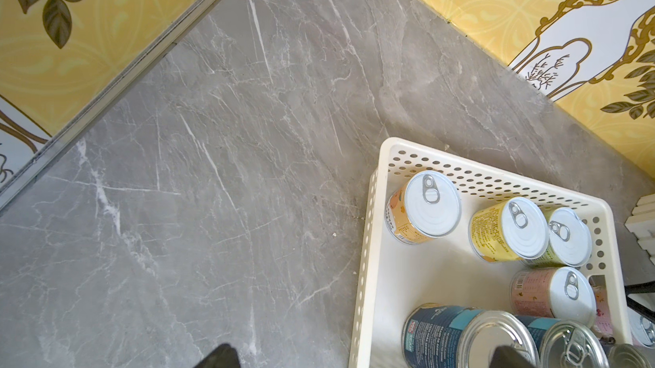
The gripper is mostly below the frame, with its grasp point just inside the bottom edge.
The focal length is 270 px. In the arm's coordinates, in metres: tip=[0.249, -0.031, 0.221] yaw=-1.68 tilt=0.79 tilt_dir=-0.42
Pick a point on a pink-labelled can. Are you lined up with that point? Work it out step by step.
Pink-labelled can: at (550, 292)
Going straight down, the gripper lands at: (303, 311)
Offset right in the image ~ 0.295 m
Offset up in the image ~ 0.017 m
Image right, in the arm's axes = (cos(yaw), sin(yaw)) = (cos(-1.68), sin(-1.68)) = (-0.109, -0.994)
Image up, in the arm's axes = (-sin(yaw), cos(yaw)) = (0.994, -0.109)
Move = offset right * image right + offset up * image up = 0.295 * (-0.109, -0.994) + 0.017 * (0.994, -0.109) = (-0.015, -0.295) m
Goal = tip + move = (0.249, -0.031) + (-0.015, -0.295) = (0.234, -0.326) m
Distance to move = sqrt((-0.015)**2 + (-0.295)**2) = 0.295 m
Lined up (within 0.02 m)? 0.295 >= 0.02, so no
